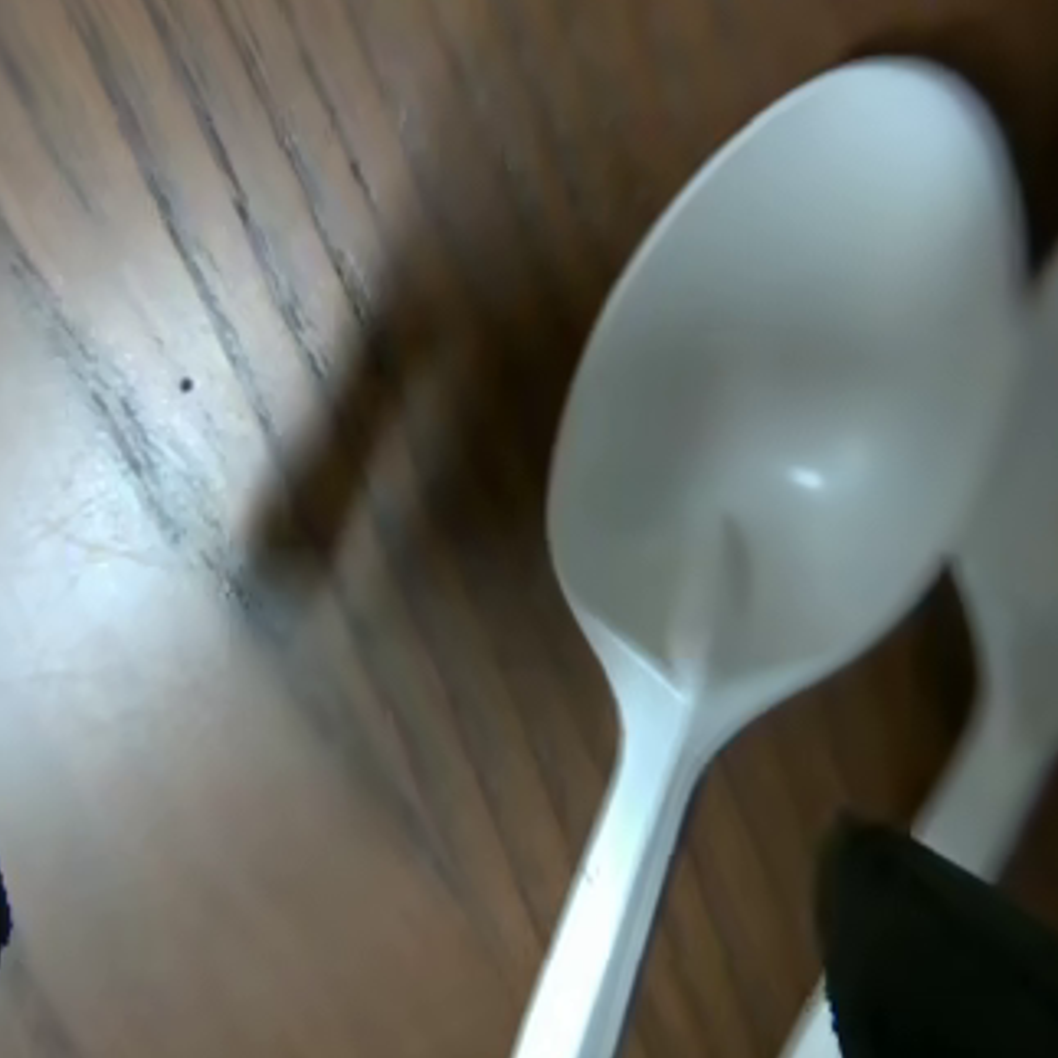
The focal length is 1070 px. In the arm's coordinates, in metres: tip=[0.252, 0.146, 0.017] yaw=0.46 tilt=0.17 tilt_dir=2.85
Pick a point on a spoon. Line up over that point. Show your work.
Spoon: pixel (784, 424)
Where the gripper would land: (421, 704)
Error right in the picture ≈ 0.034 m
Error up in the picture ≈ 0.038 m
Picture right, in the arm's axes = (cos(yaw), sin(yaw)) = (cos(0.46), sin(0.46)) = (0.896, 0.444)
Picture up, in the arm's axes = (-sin(yaw), cos(yaw)) = (-0.444, 0.896)
Move = error right * picture right + error up * picture up = 0.034 * (0.896, 0.444) + 0.038 * (-0.444, 0.896) = (0.014, 0.049) m
New position = tip + move = (0.252, 0.146) + (0.014, 0.049) = (0.266, 0.195) m
Distance to move = sqrt(0.014^2 + 0.049^2) = 0.051 m
Lined up before moving (within 0.02 m)? 0.051 >= 0.02, so no
